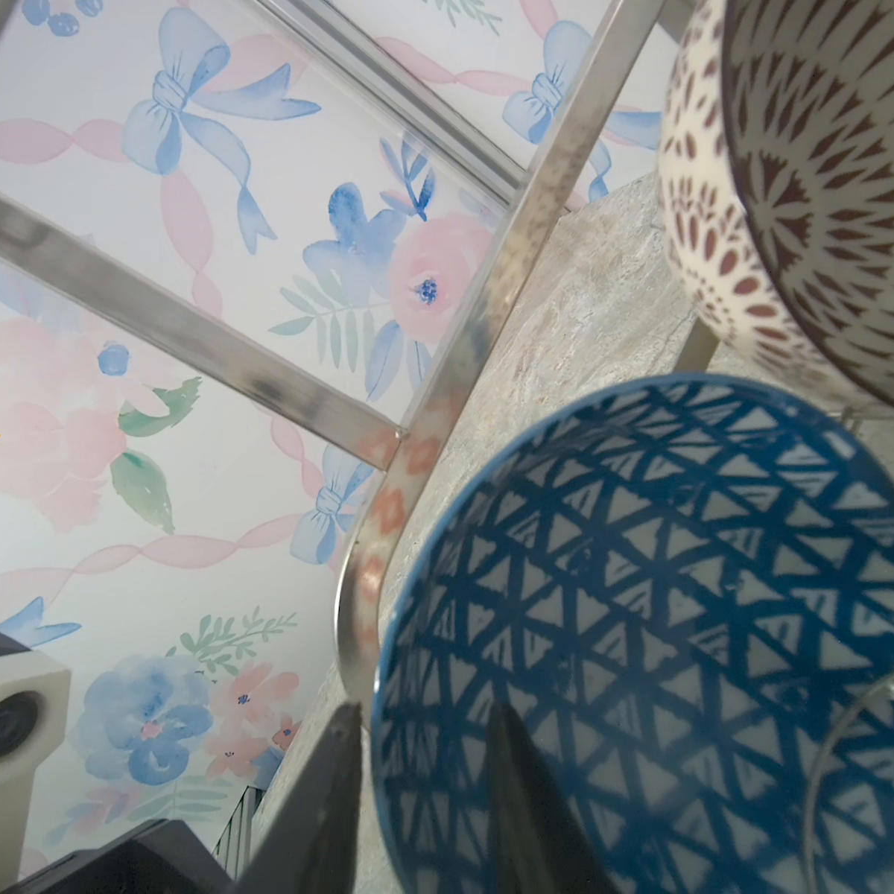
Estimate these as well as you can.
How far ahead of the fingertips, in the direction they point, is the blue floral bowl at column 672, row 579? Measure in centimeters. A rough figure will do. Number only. 4
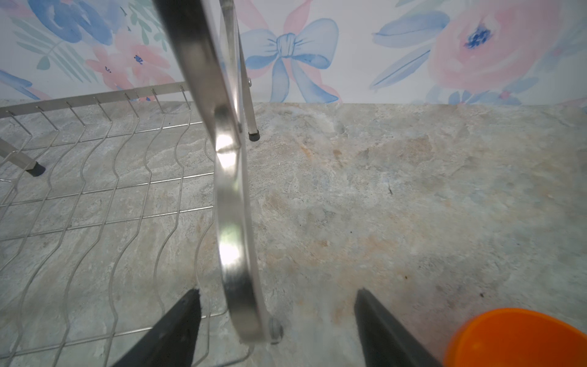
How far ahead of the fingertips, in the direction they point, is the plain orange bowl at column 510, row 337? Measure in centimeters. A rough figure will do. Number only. 2
